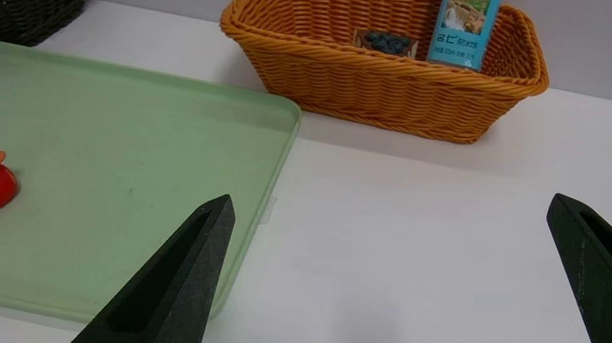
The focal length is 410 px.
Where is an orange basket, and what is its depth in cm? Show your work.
Position in the image: (436, 101)
Opposite edges: (225, 32), (548, 85)
Apparent size = sqrt((548 - 225)^2 + (85 - 32)^2) = 327 px
Actual size: about 27.4 cm
Distance = focal length * actual size / apparent size = 410 * 27.4 / 327 = 34.4 cm
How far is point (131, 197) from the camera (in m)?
0.32
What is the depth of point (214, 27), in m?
0.53
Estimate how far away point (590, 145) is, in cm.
45.0
